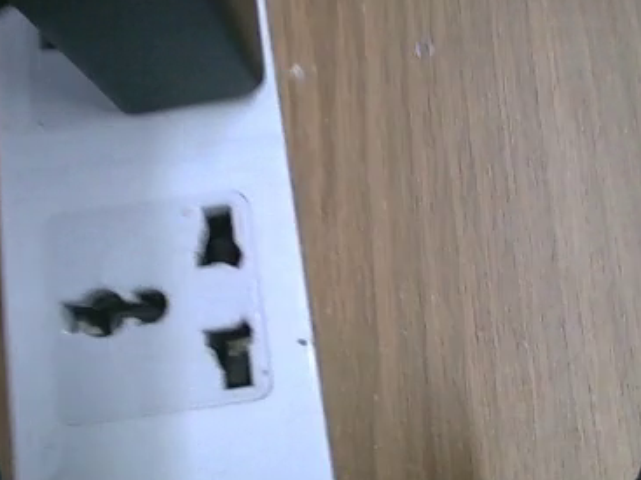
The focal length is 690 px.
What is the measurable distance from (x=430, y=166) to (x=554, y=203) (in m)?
0.027

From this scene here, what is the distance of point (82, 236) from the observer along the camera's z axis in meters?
0.111

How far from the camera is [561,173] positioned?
0.475 ft

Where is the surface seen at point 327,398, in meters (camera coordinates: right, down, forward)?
(0.001, 0.031, 0.135)

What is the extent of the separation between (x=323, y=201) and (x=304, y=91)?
0.025 metres

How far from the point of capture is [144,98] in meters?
0.109

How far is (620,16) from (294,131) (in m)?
0.076

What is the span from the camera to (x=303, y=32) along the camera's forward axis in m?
0.152

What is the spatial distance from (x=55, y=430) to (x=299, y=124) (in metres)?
0.078

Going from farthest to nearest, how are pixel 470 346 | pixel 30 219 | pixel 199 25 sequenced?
1. pixel 470 346
2. pixel 30 219
3. pixel 199 25

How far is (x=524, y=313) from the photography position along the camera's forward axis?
0.139 metres

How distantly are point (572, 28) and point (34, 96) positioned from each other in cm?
11.2

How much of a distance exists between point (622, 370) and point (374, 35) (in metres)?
0.087

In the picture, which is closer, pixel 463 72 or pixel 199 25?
pixel 199 25

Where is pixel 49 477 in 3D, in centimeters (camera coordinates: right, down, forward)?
(-4.2, 3.6, 10.3)

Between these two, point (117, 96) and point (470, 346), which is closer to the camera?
point (117, 96)

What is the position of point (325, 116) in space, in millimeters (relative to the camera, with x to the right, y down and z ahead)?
(1, -26, 148)

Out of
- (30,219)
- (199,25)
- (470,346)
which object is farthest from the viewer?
(470,346)

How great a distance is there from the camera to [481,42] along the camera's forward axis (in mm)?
151

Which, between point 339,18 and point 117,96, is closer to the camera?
point 117,96

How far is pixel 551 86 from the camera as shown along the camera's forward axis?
0.149m

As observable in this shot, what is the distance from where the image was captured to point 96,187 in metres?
0.112

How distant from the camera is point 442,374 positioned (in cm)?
13.6
